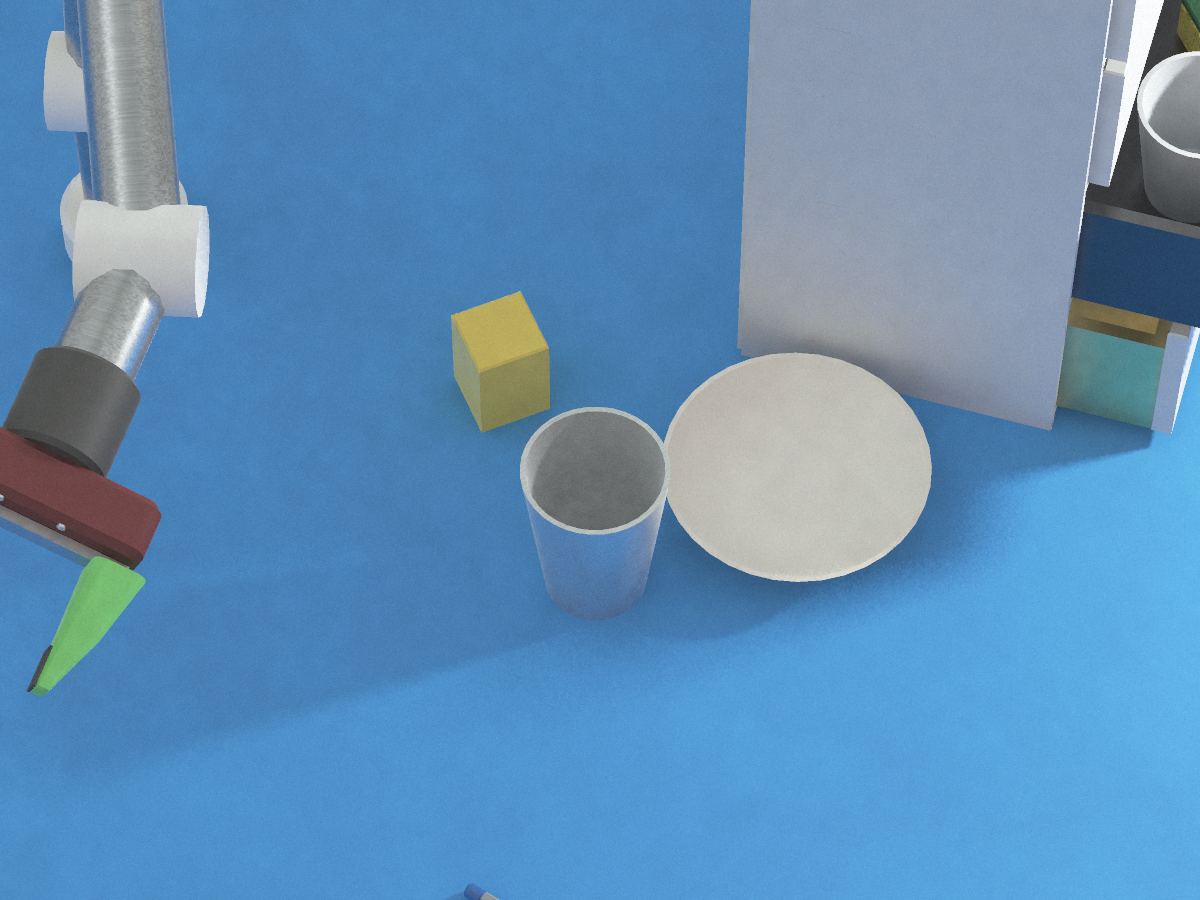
**Question:** what depth is the block located at (501, 361) at
Report lengths in feet. A rough figure will do.
**Answer:** Its depth is about 9 feet.

**Question:** Determine whether the bowl located at (797, 467) is positioned at a distance of less than 20 feet from the camera.
**Answer:** yes

**Question:** How far from the camera would you say the spot at (476, 431) is, in feet? A rough figure will do.
**Answer:** About 9 feet.

**Question:** Based on this photo, what's the distance between the spot at (663, 835) and the block located at (501, 361), in feet? A rough figure will do.
**Answer:** About 1 foot, straight-line.

**Question:** What depth does the camera see the cup located at (595, 507) at, in feet? A rough figure will do.
**Answer:** Depth: 9 feet.

**Question:** Find the depth of the spot at (597, 731). Report lengths in feet. A rough figure will do.
**Answer:** Close to 9 feet.

**Question:** How far from the camera would you say the spot at (1020, 79) is, in feet? A rough figure will do.
**Answer:** Roughly 9 feet.

**Question:** What's the z-distance of the spot at (1078, 197) from the camera, in feet? A rough figure will do.
**Answer:** 9 feet, roughly.

